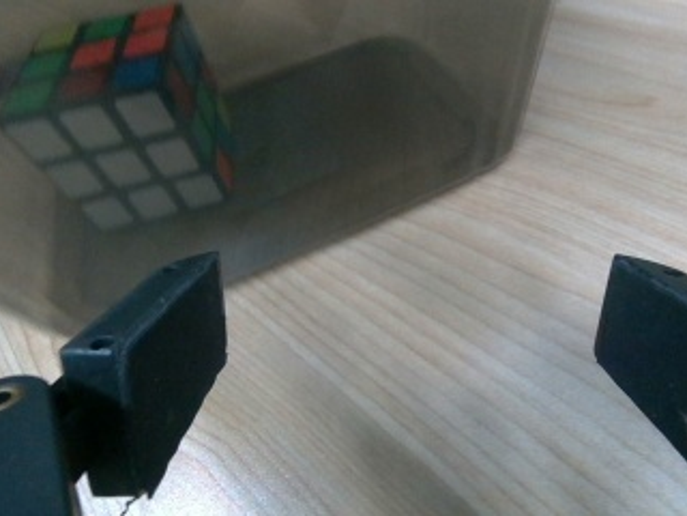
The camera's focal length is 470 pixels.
Prompt: the spot at x=587, y=334 vs the spot at x=335, y=233, which is further away
Answer in a sentence.
Response: Ranking the spot at x=587, y=334 and the spot at x=335, y=233 by depth, the farther comes out as the spot at x=335, y=233.

Prompt: From where the camera sits, does the spot at x=340, y=413 lie nearer than the spot at x=537, y=489? (yes/no)
Response: No.

Prompt: Not the pixel distance, the real one: how far is the spot at x=587, y=334 from the spot at x=237, y=289, in cm? Answer in a sentence.
Response: The distance of the spot at x=587, y=334 from the spot at x=237, y=289 is about 11.8 cm.

Prompt: Which has more distance from the camera: the spot at x=237, y=289 or the spot at x=112, y=388? Answer in a sentence.
Response: Comparing how far the spot at x=112, y=388 and the spot at x=237, y=289 are from the camera, the farther is the spot at x=237, y=289.

Prompt: I want to know how far the spot at x=578, y=153 is from the camera. Give it in cm. Tell me briefly.
Response: The spot at x=578, y=153 is at a depth of 17.9 cm.

